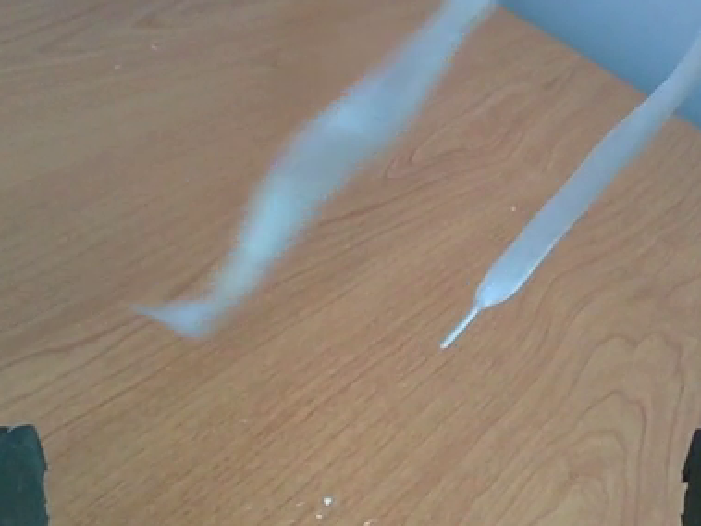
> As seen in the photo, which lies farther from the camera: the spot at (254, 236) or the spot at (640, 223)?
The more distant is the spot at (640, 223).
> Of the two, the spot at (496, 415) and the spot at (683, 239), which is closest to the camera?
The spot at (496, 415), by the look of it.
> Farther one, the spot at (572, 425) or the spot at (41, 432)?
The more distant is the spot at (572, 425).
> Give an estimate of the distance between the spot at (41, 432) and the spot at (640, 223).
385 mm
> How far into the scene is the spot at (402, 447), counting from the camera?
Close to 303 mm.
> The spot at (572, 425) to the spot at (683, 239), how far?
About 207 mm, straight-line.
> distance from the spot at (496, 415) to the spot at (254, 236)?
Best guess: 144 mm.
